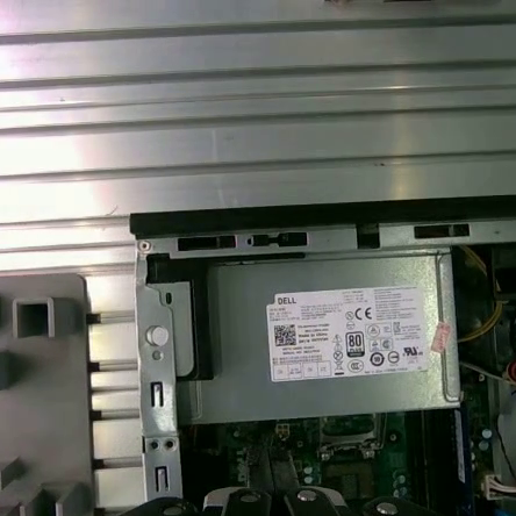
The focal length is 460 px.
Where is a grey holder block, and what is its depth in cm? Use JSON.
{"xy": [47, 316], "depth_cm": 36.6}
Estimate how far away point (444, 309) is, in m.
0.23
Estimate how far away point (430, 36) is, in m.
0.39
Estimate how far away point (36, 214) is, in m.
0.38
